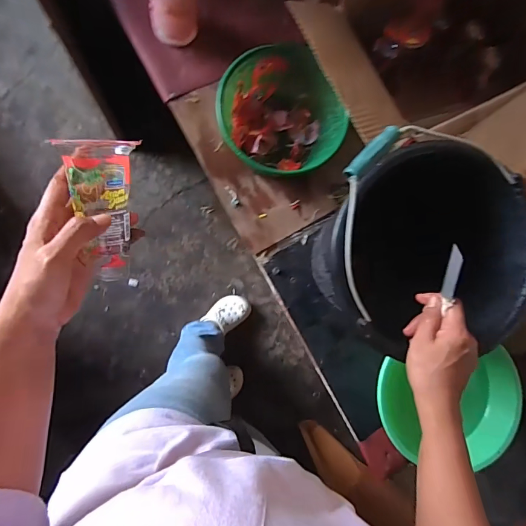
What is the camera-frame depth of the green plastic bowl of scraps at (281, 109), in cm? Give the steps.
Opposite edges: (215, 111), (347, 111)
Physical size parallel to the image plane ≈ 21.6 cm
Size in the image = 347 - 215 = 132 px
Focal length ≈ 380 px
Depth = focal length × physical size / size in the image = 380 × 21.6 / 132 = 62.2 cm
